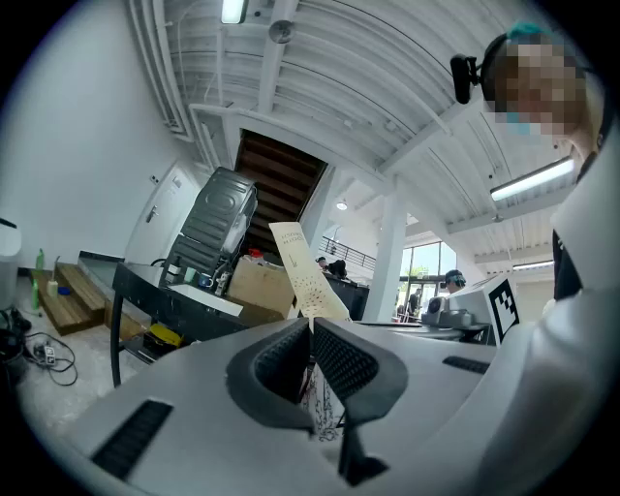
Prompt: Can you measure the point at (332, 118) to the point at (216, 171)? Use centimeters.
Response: My estimate is 144.1 cm.

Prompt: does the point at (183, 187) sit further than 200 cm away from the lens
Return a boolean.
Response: true

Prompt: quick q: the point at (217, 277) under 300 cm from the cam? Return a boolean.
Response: true

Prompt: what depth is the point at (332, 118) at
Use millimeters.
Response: Approximately 1354 mm.

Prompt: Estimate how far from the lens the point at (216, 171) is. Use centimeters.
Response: The camera is 132.7 cm from the point at (216, 171).

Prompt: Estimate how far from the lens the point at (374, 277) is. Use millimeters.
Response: I'd say 1633 mm.

